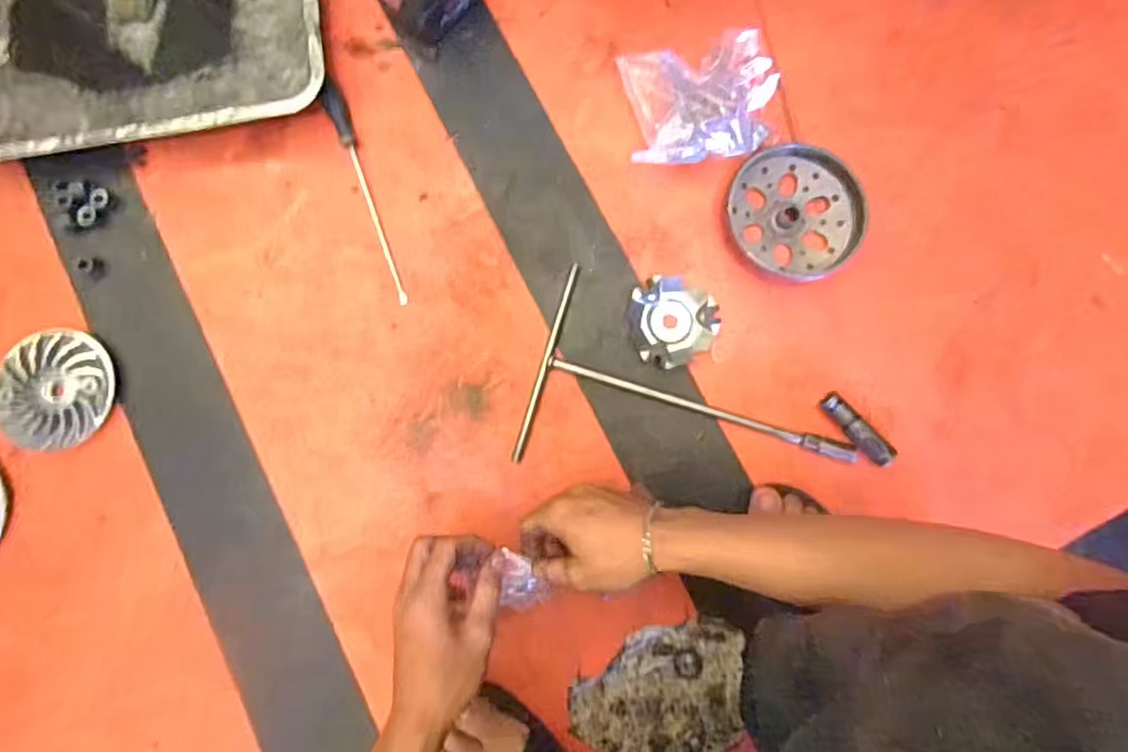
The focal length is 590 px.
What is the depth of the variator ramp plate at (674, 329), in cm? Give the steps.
Edges: (672, 277), (672, 369)
Physical size ~ 9.0 cm
Size in the image = 369 - 277 = 92 px
Depth = focal length * physical size / size in the image = 590 * 9.0 / 92 = 57.7 cm
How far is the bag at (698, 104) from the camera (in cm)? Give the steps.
Edges: (627, 98), (780, 75)
Physical size ~ 15.1 cm
Size in the image = sqrt((780 - 627)**2 + (98 - 75)**2) = 155 px
Depth = focal length * physical size / size in the image = 590 * 15.1 / 155 = 57.5 cm
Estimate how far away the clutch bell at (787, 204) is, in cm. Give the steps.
Edges: (724, 212), (867, 212)
Physical size ~ 13.8 cm
Size in the image = 867 - 724 = 143 px
Depth = focal length * physical size / size in the image = 590 * 13.8 / 143 = 56.9 cm
